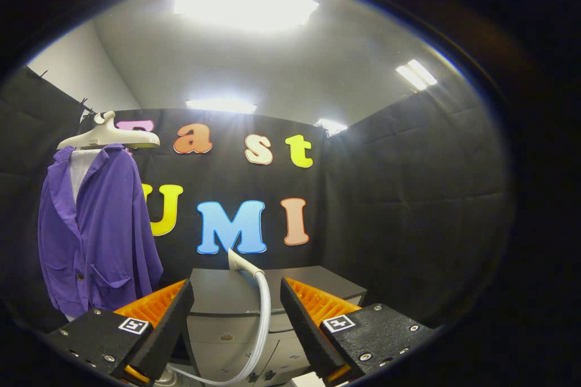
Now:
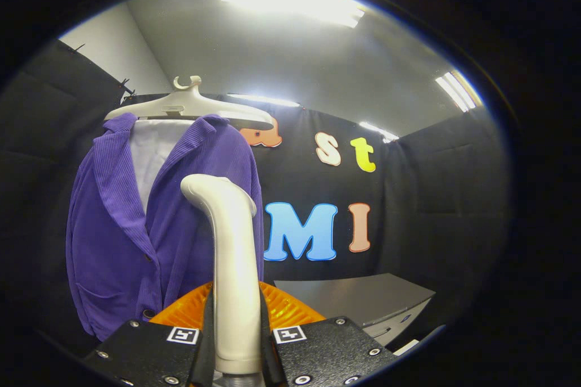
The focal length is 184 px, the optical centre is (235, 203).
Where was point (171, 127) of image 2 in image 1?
[90, 155]
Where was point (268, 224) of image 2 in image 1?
[199, 221]
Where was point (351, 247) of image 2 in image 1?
[287, 241]
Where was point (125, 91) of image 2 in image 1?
[85, 109]
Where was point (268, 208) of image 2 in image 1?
[199, 207]
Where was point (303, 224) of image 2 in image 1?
[231, 220]
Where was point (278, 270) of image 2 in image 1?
[212, 262]
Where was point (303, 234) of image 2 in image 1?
[232, 229]
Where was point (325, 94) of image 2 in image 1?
[282, 94]
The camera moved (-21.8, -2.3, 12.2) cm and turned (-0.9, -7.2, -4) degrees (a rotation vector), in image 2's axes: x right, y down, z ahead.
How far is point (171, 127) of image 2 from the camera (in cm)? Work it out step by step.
Match in image 1: (90, 155)
Lens distortion: too large to triangulate
Depth by eye ≈ 29.4 cm
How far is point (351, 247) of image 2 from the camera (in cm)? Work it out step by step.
Match in image 1: (287, 241)
Lens distortion: too large to triangulate
Depth by eye ≈ 78.4 cm
